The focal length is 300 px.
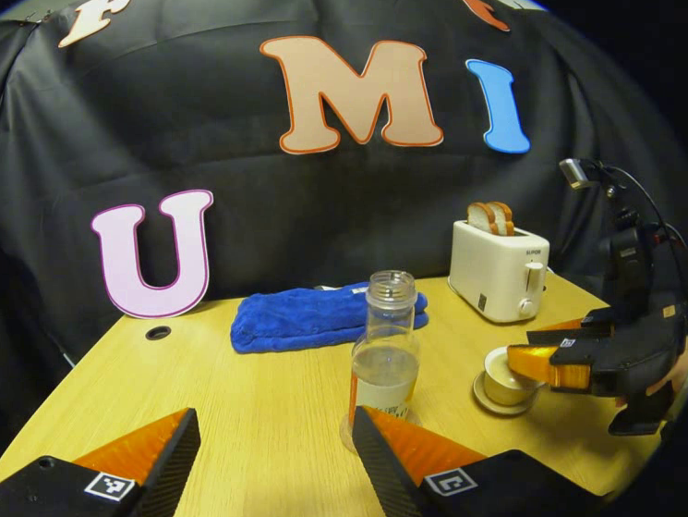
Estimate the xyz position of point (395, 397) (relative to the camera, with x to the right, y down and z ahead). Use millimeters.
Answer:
(48, 125, 215)

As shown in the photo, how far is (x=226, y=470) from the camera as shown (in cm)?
18.8

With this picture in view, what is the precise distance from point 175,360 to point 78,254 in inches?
16.41

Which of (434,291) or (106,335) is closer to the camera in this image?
(106,335)

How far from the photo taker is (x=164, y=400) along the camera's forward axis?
10.75 inches

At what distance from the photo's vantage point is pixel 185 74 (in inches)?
16.33

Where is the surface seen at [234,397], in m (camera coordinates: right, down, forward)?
(-0.125, 0.188, 0.298)

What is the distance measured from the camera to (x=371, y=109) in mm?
513

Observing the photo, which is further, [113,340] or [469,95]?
[469,95]

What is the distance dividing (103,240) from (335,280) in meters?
0.51

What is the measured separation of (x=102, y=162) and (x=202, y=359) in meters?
0.51

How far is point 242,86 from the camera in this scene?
0.45 metres

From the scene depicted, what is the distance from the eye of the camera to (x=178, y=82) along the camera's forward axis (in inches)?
16.46

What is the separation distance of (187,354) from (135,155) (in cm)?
45.6

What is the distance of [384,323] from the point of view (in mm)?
206

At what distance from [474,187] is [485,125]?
173 mm

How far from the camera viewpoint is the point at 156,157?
1.531 feet

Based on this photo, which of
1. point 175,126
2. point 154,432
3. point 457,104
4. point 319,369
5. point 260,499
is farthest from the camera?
point 457,104

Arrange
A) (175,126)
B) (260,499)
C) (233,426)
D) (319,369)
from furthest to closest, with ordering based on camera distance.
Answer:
1. (175,126)
2. (319,369)
3. (233,426)
4. (260,499)

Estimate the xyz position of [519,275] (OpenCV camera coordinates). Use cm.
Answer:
(29.2, 2.1, 42.5)

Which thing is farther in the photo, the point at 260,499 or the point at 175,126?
the point at 175,126

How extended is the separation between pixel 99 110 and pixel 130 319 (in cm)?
53.7

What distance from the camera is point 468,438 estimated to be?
22.9cm
